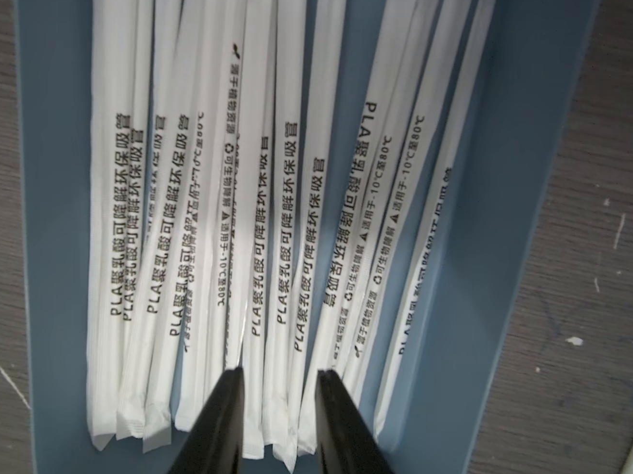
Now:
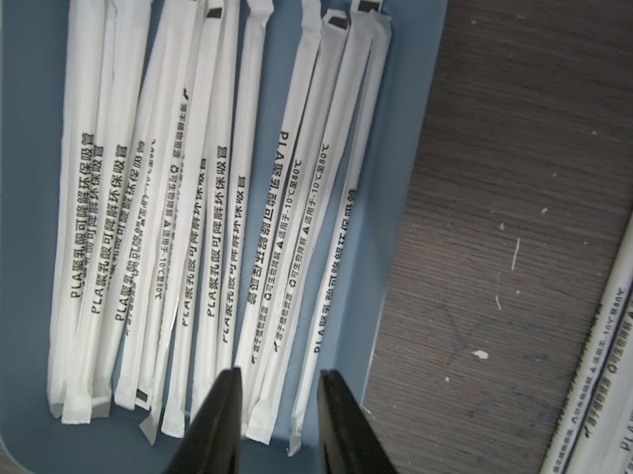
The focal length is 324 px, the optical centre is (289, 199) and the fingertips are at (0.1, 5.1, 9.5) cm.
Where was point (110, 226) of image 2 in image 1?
[154, 225]
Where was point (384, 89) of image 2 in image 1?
[488, 47]
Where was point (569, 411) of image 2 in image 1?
out of view
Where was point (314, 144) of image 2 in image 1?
[405, 116]
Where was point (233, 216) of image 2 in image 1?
[307, 206]
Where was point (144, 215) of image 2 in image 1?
[196, 208]
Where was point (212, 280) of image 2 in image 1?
[282, 282]
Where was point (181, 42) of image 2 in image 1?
out of view
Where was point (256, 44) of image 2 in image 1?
out of view
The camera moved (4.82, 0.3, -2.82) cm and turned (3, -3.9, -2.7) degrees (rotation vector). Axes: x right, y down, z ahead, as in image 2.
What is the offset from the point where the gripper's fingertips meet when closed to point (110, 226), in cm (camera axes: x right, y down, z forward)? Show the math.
Match in image 1: (154, 225)
Lens distortion: small
With the camera's turn undone = (154, 225) rotated by (-3, 3.9, 2.7) degrees = (177, 236)
Shift in x = 177 − 110 = 67 px
Pixels from centre = 177 − 289 = -112 px
Depth = (focal length × move right − pixels from centre × move ahead) / shift = (324 × 4.82 − (-112) × (-2.82)) / 67 = (1561.68 − 315.84) / 67 = 1245.84 / 67 = 18.6 cm
Right of the camera ≈ -10.4 cm
Down from the camera ≈ 1.4 cm
From the fingertips = (right, down, depth) − fingertips = (-10.4, 1.4, 18.6) − (0.1, 5.1, 9.5) = (-10.5, -3.7, 9.1) cm
Is that point where the fingertips would close? no
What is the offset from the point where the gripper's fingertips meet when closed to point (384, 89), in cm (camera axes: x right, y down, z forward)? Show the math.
Match in image 1: (488, 47)
Lens distortion: small
With the camera's turn undone = (488, 47) rotated by (-3, 3.9, 2.7) degrees = (522, 71)
Shift in x = 522 − 384 = 138 px
Pixels from centre = 522 − 289 = 233 px
Depth = (focal length × move right − pixels from centre × move ahead) / shift = (324 × 4.82 − 233 × (-2.82)) / 138 = (1561.68 − (-657.06)) / 138 = 2218.74 / 138 = 16.1 cm
Right of the camera ≈ 4.7 cm
Down from the camera ≈ -5.1 cm
From the fingertips = (right, down, depth) − fingertips = (4.7, -5.1, 16.1) − (0.1, 5.1, 9.5) = (4.6, -10.2, 6.6) cm
Is that point where the fingertips would close? no
